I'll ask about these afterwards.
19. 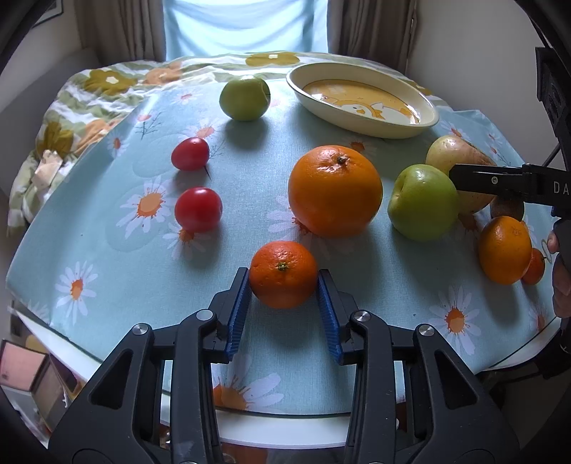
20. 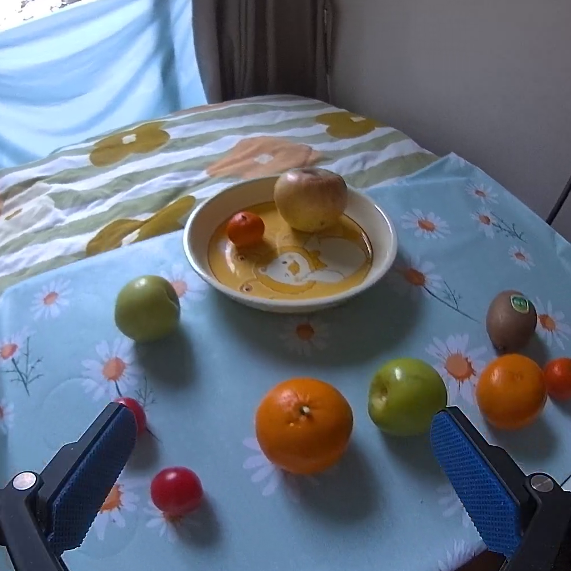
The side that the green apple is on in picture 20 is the right.
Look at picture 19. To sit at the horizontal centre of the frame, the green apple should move left.
